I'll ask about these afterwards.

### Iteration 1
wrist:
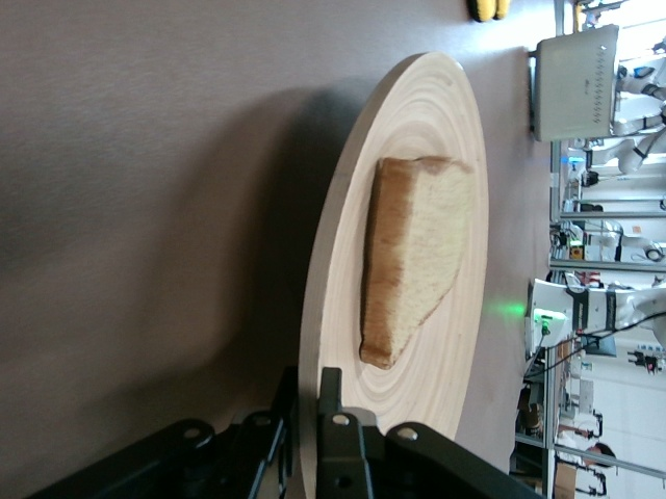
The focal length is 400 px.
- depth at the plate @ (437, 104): 0.25 m
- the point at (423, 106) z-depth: 0.23 m

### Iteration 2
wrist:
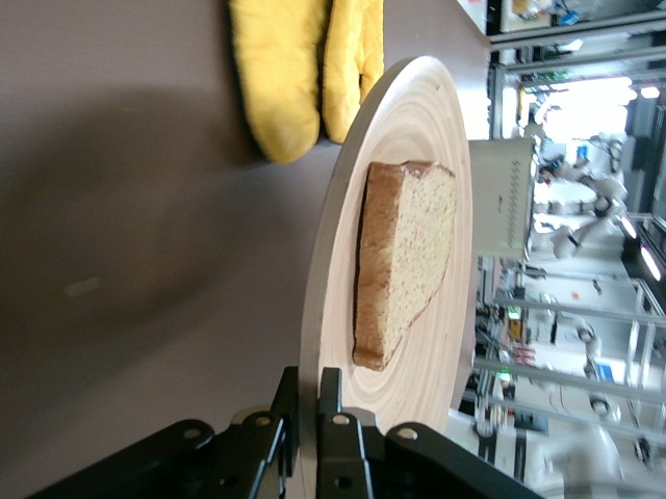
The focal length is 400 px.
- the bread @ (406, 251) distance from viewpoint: 0.22 m
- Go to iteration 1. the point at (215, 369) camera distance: 0.17 m
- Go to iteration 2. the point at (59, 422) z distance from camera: 0.18 m
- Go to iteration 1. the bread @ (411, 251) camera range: 0.21 m
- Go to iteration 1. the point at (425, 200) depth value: 0.21 m
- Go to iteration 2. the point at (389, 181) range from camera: 0.20 m
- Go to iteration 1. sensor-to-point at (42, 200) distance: 0.11 m
